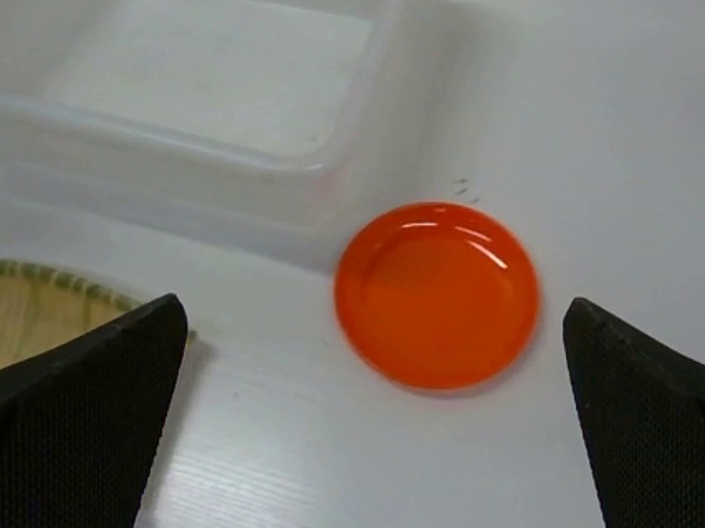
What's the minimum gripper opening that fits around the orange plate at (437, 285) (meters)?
It's about 0.148 meters across.
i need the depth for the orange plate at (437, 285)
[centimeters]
49.1 centimeters.
